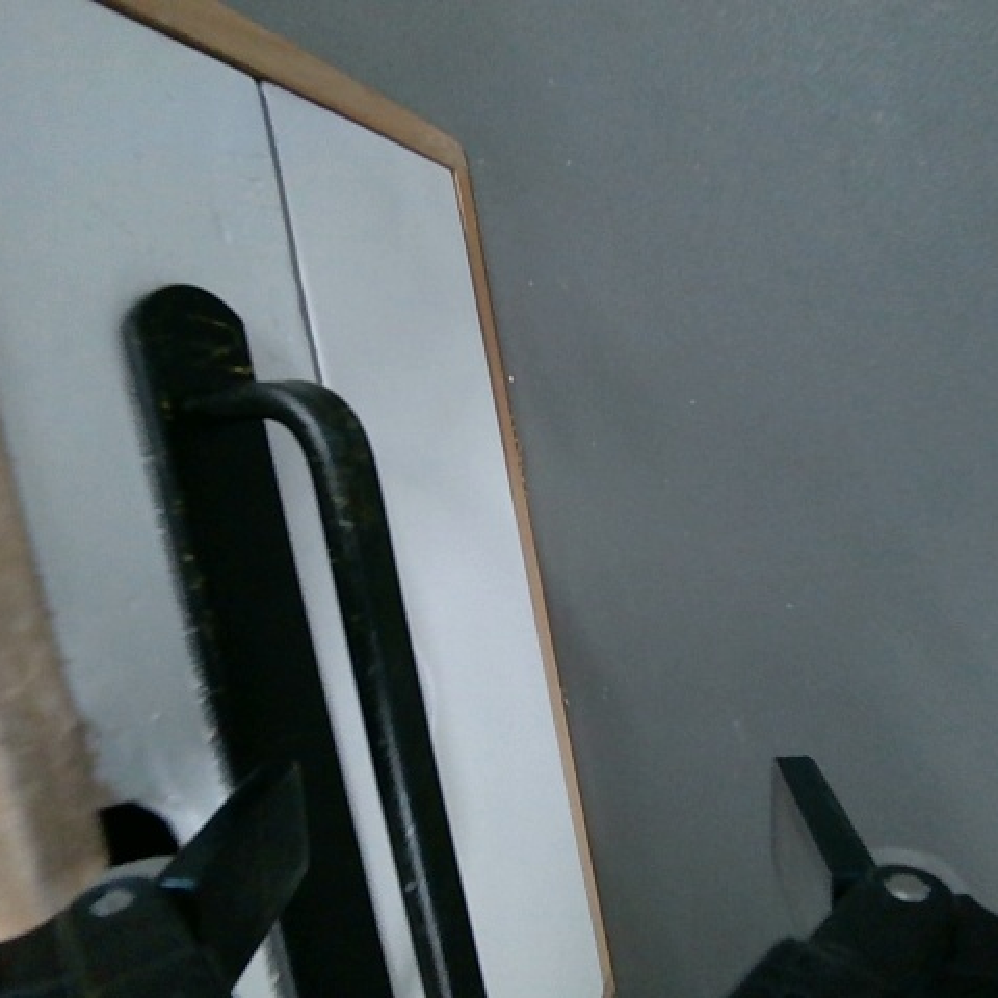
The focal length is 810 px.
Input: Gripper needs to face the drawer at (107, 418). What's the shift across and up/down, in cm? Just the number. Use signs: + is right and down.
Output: [-7.3, -8.0]
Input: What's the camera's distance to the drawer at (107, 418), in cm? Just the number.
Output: 13.9
